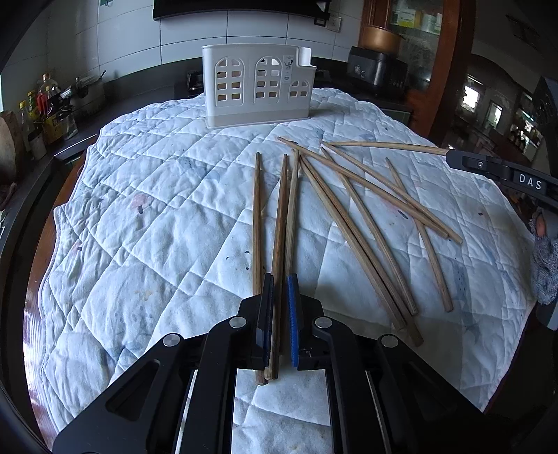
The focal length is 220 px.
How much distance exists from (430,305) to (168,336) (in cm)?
18.0

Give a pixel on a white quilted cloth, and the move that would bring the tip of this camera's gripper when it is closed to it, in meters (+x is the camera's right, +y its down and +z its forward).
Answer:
(157, 210), offset (-0.122, -0.050, 0.055)

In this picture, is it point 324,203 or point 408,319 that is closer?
point 408,319

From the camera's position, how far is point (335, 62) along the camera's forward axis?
1.024 meters

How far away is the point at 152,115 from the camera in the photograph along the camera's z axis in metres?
0.386

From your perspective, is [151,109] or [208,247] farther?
[151,109]

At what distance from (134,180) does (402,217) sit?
0.315 m

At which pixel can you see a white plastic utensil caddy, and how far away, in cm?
(258, 87), 29.0 cm

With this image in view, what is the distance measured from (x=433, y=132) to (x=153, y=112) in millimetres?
1263

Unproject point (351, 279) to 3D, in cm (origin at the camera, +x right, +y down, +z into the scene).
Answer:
(5.2, 4.0, 15.2)

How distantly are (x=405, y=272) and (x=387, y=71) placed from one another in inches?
40.84

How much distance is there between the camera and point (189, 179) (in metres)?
0.221

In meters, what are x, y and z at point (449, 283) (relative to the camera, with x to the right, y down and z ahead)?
(0.156, 0.054, 0.149)

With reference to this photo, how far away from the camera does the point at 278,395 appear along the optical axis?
9.5 cm

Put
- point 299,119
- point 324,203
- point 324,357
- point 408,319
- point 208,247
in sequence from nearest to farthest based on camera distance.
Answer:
point 324,357, point 408,319, point 208,247, point 324,203, point 299,119

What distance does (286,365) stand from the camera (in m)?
0.108

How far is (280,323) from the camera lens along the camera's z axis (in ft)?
0.389

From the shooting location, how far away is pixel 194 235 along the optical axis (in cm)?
16.9

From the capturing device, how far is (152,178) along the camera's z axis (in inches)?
8.63
